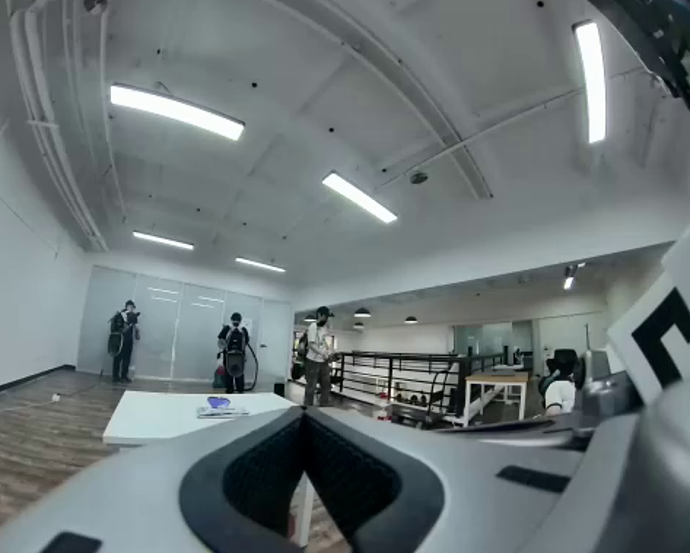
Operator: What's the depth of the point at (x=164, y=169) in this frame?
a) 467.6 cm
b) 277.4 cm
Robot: b)
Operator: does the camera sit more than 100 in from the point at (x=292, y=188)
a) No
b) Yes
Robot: b)
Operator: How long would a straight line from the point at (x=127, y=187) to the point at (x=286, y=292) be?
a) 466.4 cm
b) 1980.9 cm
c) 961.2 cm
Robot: a)
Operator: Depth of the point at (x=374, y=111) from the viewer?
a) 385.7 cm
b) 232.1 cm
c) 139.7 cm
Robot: b)
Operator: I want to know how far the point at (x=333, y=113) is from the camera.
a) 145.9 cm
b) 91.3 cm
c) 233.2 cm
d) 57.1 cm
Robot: c)
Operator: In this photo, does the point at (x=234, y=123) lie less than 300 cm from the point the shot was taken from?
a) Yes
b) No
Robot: a)
